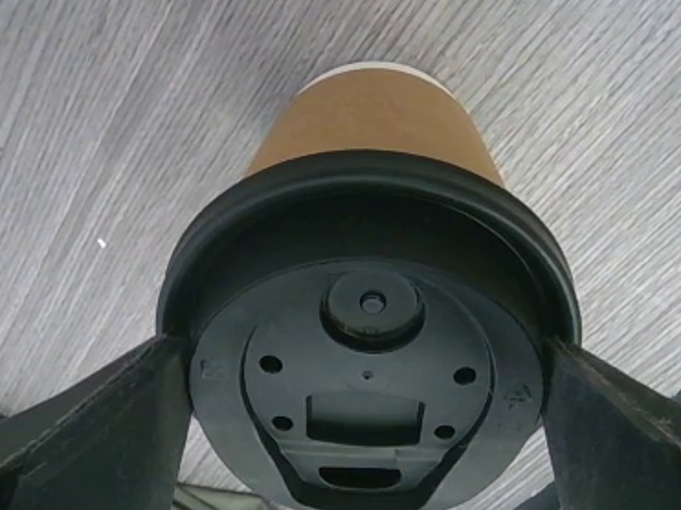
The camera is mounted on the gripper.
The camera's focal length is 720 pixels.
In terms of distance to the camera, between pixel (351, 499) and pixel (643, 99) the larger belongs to pixel (643, 99).
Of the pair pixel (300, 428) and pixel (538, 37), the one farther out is pixel (538, 37).
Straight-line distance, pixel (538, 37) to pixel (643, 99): 1.5 in.
